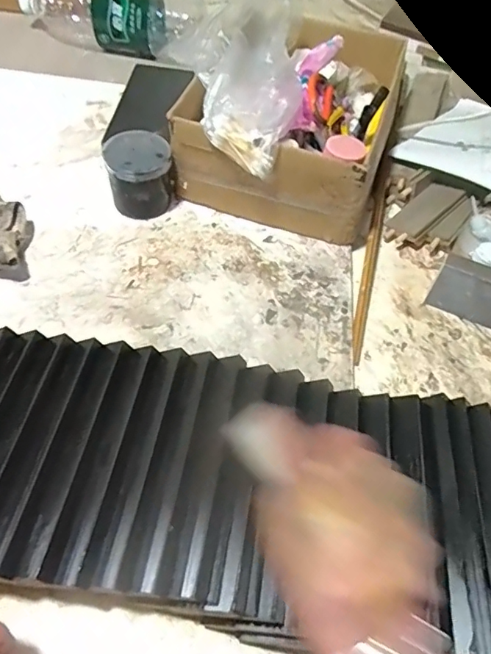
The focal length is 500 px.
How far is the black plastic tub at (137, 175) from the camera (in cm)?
63.9
